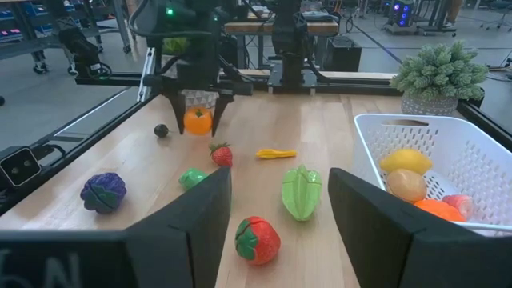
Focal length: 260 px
Turn the image upside down: which of the large strawberry at (257, 238) or the yellow lemon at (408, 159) would now appear higher? the large strawberry
Suppose the image were accidentally flipped top-to-bottom. On which side of centre would the yellow lemon then be, right or left? right
Suppose a sound pulse were emitted from the camera. Which would it hit later, the tiny dark fruit at (161, 130) or the large strawberry at (257, 238)? the tiny dark fruit
From the camera's view, which side of the yellow lemon should you push, right or left, to slide it away from the small strawberry at (221, 154)? left
From the camera's view, can you rule out the tiny dark fruit at (161, 130) being to the left of the large strawberry at (257, 238)? no
With image rows numbered from the top starting at zero, is the row number of the yellow lemon larger than that of the large strawberry at (257, 238)? no
